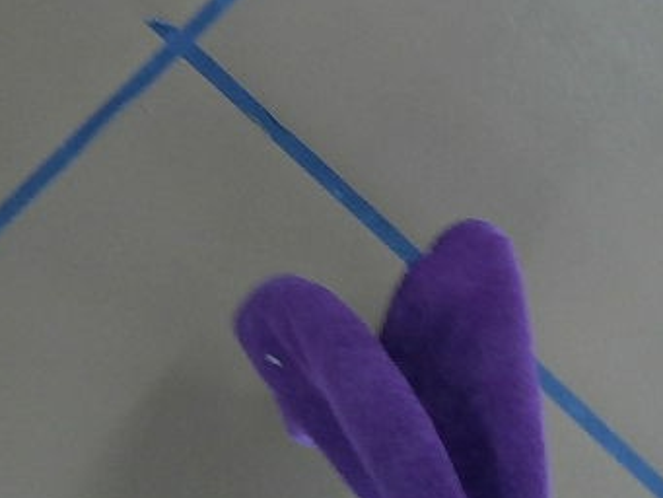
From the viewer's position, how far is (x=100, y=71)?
0.470m

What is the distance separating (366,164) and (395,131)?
0.078ft

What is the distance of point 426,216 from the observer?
0.470m

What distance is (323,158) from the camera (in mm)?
470

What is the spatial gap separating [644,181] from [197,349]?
0.252m

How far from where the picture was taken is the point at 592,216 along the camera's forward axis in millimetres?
472

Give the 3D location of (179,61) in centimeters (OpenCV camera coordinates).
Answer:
(-7.8, -9.7, 47.1)

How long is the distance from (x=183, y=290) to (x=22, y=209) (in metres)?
0.089

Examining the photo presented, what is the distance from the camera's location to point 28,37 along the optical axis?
1.542ft

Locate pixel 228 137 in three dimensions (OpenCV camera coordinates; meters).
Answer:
(-0.053, -0.058, 0.470)

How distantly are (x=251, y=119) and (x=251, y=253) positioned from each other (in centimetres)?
7.0

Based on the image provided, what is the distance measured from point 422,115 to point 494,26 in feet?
0.211

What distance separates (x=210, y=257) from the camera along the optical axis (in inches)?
18.34

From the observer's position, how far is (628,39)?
47.9 centimetres

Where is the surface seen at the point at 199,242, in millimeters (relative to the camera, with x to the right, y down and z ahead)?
(-67, -4, 466)

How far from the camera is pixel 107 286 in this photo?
1.521 feet

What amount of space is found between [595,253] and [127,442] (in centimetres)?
25.7

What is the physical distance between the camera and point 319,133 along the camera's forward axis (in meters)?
0.471
